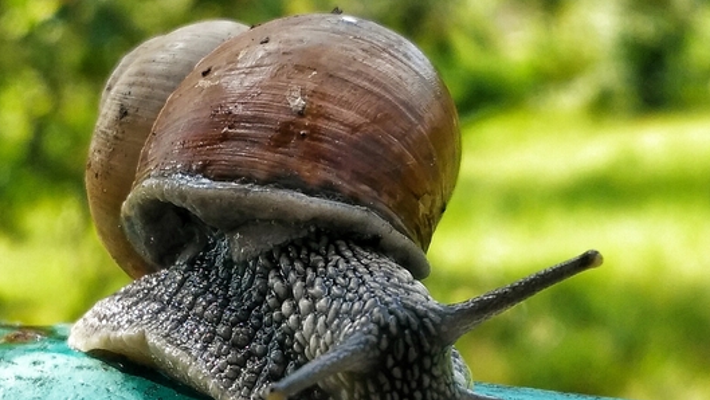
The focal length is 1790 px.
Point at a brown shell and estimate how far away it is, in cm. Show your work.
Pixel: (302, 140)
Edges: (141, 164), (455, 116)
Size in pixels = √((455 - 141)² + (164 - 116)²) = 318 px
Real size ≈ 3.3 cm
Depth = focal length · real size / size in pixels = 1790 · 3.3 / 318 = 18.6 cm
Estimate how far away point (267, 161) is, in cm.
18.3
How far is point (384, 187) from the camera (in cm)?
18.4
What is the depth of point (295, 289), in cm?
18.6
